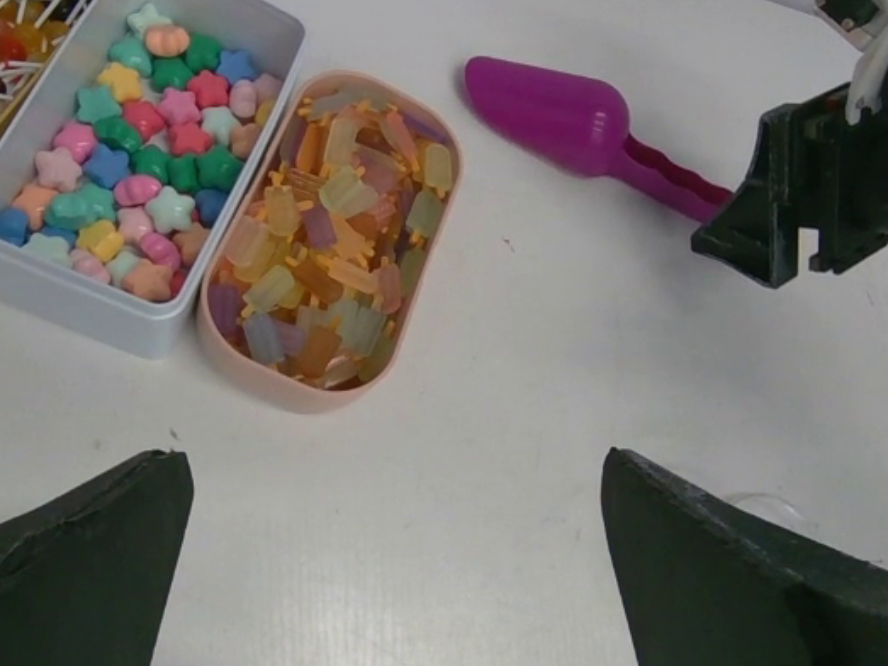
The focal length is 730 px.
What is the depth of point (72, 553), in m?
0.097
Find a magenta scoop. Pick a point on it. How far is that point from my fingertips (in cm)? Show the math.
Where the fingertips would meet: pixel (401, 476), depth ≈ 14.9 cm
Magenta scoop: pixel (561, 112), depth ≈ 47.7 cm
Forward = object depth − fingertip depth = 47.7 − 14.9 = 32.8 cm
Right of the fingertips ≈ 10.2 cm
Down from the fingertips ≈ -19.8 cm
Total distance = √(forward² + right² + down²) = √(32.8² + 10.2² + (-19.8)²) = 39.6 cm
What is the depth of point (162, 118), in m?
0.393
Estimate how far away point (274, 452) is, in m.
0.372
